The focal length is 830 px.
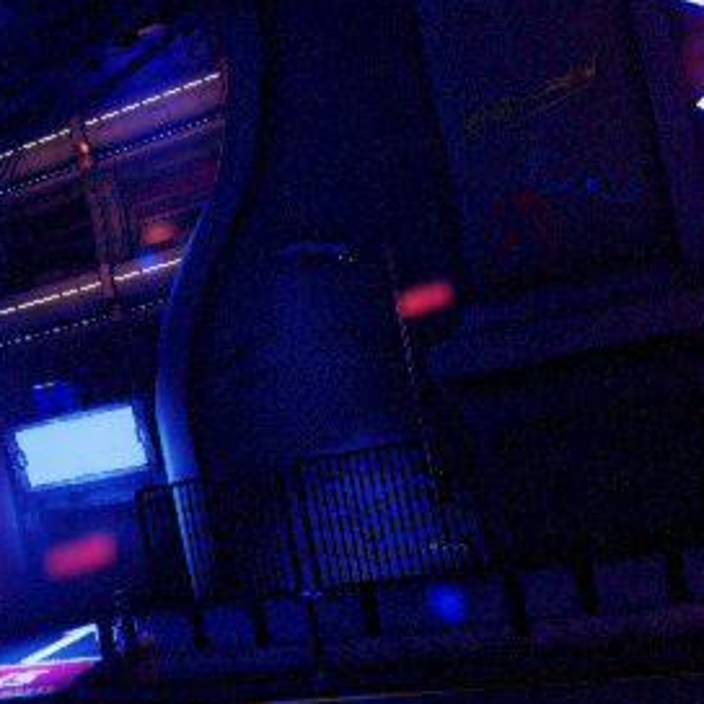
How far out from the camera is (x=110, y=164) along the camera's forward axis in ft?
81.2

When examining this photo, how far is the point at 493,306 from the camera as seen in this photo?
1146cm

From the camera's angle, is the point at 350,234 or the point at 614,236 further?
the point at 350,234

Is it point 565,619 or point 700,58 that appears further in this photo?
point 700,58

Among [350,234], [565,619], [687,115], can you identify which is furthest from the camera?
[350,234]

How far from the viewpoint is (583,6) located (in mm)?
11375

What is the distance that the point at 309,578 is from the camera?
15.3m

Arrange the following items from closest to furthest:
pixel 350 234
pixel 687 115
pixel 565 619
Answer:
pixel 565 619
pixel 687 115
pixel 350 234

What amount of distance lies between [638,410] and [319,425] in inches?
247

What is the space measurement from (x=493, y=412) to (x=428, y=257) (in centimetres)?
448

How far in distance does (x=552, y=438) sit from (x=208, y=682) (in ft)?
18.9

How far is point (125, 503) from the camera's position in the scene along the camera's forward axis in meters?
19.1

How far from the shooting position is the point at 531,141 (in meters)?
11.5

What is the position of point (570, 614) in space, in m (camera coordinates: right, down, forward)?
(2.59, 3.20, 10.06)

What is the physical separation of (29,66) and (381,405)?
829 cm

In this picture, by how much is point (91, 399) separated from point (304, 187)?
44.4 feet

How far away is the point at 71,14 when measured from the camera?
13368 mm

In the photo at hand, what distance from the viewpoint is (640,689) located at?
8.96m

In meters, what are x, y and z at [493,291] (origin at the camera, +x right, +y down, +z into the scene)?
(1.86, -0.78, 11.59)

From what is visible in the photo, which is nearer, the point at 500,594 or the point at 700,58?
the point at 500,594

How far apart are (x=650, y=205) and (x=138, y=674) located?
9.87 metres

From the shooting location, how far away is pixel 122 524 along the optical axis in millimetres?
19187

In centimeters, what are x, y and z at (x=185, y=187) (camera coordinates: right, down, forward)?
(-515, -488, 2502)
